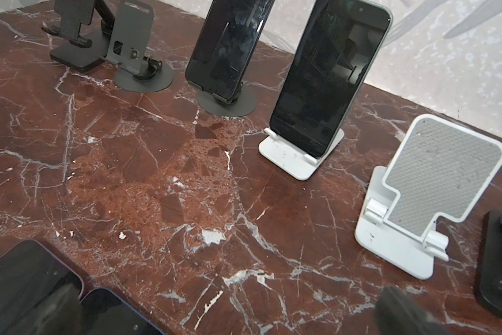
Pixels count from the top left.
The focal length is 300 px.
Question: right or left: to end up in the horizontal centre of the frame, which way does the black stand located at (75, 18) move?
Answer: right

Question: Which vertical direction in the image leads the gripper away from the black stand located at (75, 18)?
Answer: down

